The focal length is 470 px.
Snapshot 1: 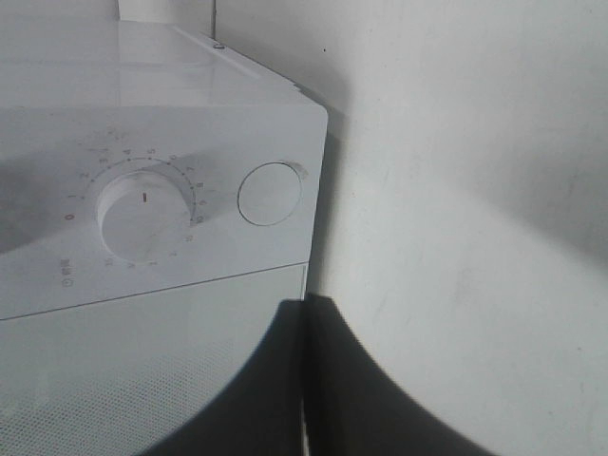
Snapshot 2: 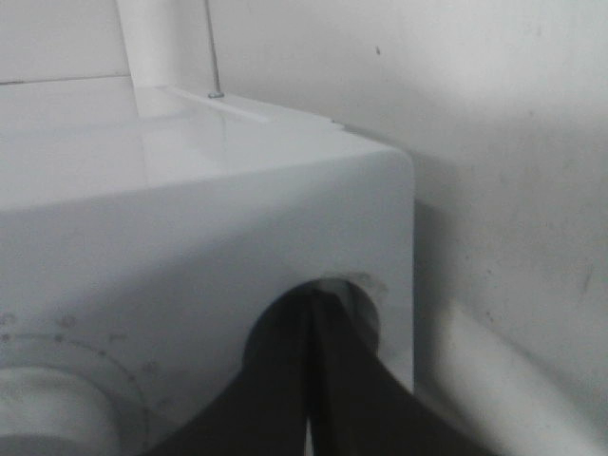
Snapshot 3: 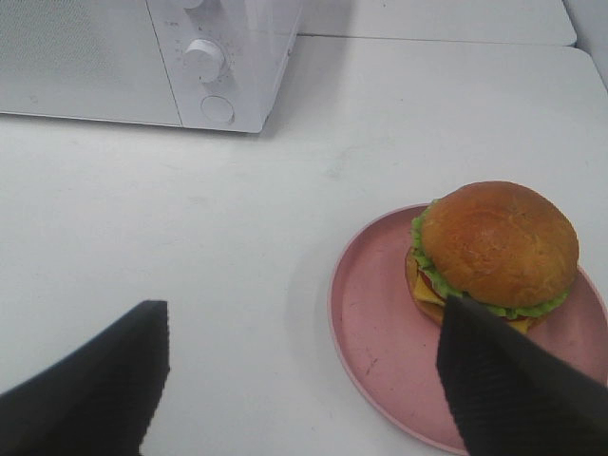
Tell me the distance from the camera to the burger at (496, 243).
32.3 cm

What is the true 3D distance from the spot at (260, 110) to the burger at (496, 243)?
29.6 cm

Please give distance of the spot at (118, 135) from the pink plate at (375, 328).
38.1 cm

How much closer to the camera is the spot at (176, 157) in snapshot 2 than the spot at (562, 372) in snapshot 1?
3.9 cm

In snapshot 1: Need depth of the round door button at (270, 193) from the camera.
24.9 cm

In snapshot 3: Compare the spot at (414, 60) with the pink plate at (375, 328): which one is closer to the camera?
the pink plate at (375, 328)

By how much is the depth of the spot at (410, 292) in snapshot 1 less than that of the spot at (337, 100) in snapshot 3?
37.7 cm

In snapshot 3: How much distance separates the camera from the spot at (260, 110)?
52.0 cm

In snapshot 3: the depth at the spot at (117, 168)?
52.9 cm

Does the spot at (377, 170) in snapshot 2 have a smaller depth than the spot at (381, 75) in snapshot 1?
yes

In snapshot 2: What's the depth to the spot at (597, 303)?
9.6 cm

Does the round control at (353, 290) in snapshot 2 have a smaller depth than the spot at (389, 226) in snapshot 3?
yes

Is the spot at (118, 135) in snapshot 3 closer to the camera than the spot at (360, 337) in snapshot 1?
no

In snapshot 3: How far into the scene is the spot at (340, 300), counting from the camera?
39.5 cm

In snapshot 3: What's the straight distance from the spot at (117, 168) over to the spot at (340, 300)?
29.9 cm

